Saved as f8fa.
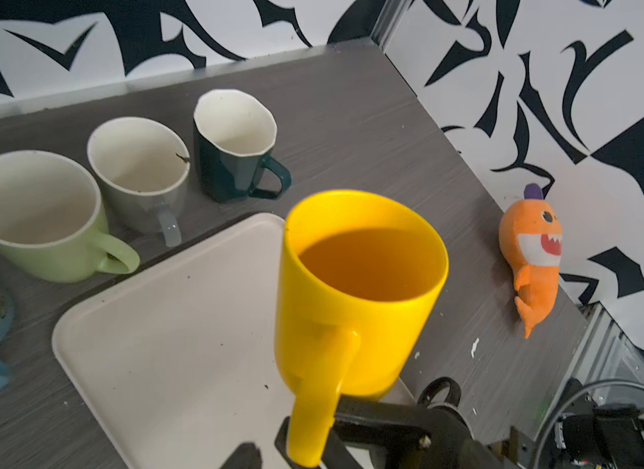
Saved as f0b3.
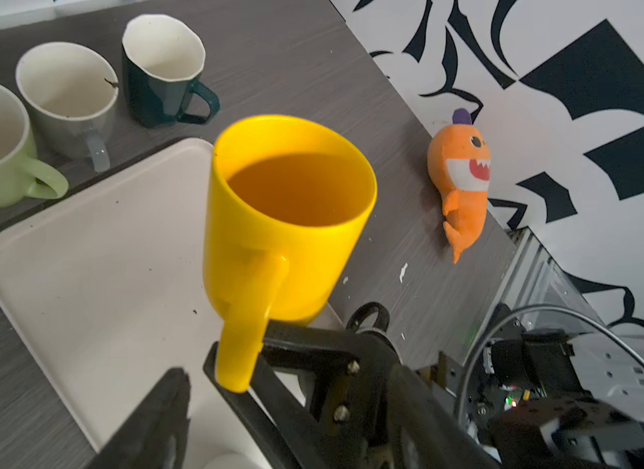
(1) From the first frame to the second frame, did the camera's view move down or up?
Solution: Down
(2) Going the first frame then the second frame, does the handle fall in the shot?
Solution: No
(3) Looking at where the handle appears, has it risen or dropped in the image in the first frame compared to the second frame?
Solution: Dropped
